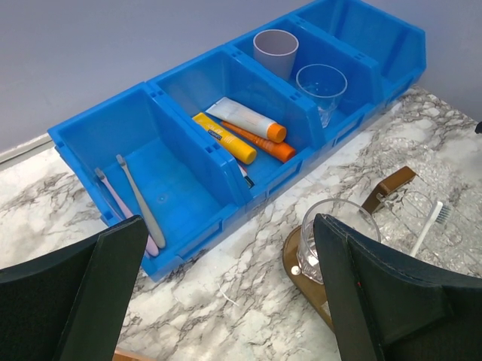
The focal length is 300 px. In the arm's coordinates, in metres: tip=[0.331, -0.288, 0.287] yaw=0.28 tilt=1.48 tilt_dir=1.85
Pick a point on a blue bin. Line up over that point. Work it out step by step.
Blue bin: at (183, 178)
Where the gripper would land: (235, 320)
Error right in the picture ≈ -0.085 m
Error up in the picture ≈ 0.210 m
Picture right, in the arm's axes = (cos(yaw), sin(yaw)) = (cos(0.28), sin(0.28)) = (0.961, 0.276)
Picture up, in the arm's axes = (-sin(yaw), cos(yaw)) = (-0.276, 0.961)
Move = error right × picture right + error up × picture up = -0.085 × (0.961, 0.276) + 0.210 × (-0.276, 0.961) = (-0.140, 0.178) m
New position = tip + move = (0.331, -0.288) + (-0.140, 0.178) = (0.191, -0.110) m
Distance to move = √((-0.140)² + 0.178²) = 0.226 m
Lined up before moving (within 0.02 m)? 0.226 ≥ 0.02, so no
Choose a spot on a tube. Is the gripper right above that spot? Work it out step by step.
Tube: at (227, 109)
Where the gripper would land: (235, 320)
Error right in the picture ≈ -0.018 m
Error up in the picture ≈ 0.346 m
Picture right, in the arm's axes = (cos(yaw), sin(yaw)) = (cos(0.28), sin(0.28)) = (0.961, 0.276)
Picture up, in the arm's axes = (-sin(yaw), cos(yaw)) = (-0.276, 0.961)
Move = error right × picture right + error up × picture up = -0.018 × (0.961, 0.276) + 0.346 × (-0.276, 0.961) = (-0.113, 0.328) m
New position = tip + move = (0.331, -0.288) + (-0.113, 0.328) = (0.218, 0.040) m
Distance to move = √((-0.113)² + 0.328²) = 0.347 m
Lined up (within 0.02 m)? 0.347 ≥ 0.02, so no
